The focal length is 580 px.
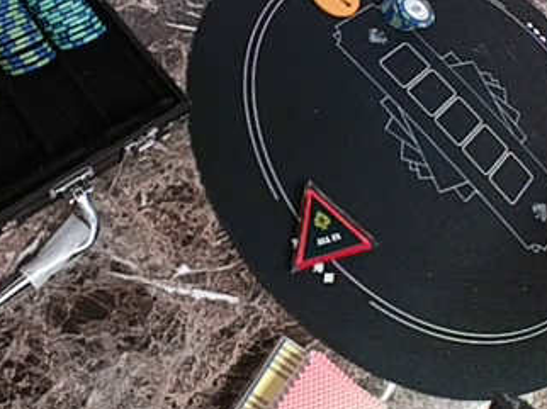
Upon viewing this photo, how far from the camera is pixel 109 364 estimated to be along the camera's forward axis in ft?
1.124

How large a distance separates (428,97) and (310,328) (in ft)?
0.790

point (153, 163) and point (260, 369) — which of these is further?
point (153, 163)

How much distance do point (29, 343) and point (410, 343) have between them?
258 mm

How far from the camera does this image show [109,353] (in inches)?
13.59

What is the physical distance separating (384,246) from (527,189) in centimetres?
16.8

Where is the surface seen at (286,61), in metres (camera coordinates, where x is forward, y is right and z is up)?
(0.473, 0.011, 0.118)

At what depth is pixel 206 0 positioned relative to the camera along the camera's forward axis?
47.6 centimetres

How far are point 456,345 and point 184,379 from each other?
20.2cm

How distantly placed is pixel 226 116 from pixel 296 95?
0.064 meters

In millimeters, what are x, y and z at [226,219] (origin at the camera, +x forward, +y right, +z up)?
(403, -32, -11)

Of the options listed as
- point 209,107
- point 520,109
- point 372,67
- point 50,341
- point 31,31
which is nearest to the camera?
point 50,341

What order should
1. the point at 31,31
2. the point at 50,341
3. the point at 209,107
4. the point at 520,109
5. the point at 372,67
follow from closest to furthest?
1. the point at 50,341
2. the point at 31,31
3. the point at 209,107
4. the point at 372,67
5. the point at 520,109

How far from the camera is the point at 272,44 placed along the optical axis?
1.560 ft

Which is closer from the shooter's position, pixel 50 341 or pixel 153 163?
pixel 50 341

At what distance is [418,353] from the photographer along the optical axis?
1.330 ft

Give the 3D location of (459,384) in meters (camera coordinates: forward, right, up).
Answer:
(0.405, 0.138, -0.135)

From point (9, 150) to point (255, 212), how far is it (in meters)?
0.175

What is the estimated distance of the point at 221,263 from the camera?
39.0 cm

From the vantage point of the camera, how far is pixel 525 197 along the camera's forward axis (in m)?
0.494

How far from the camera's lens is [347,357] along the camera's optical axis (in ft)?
1.278

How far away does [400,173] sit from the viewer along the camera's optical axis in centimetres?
46.1
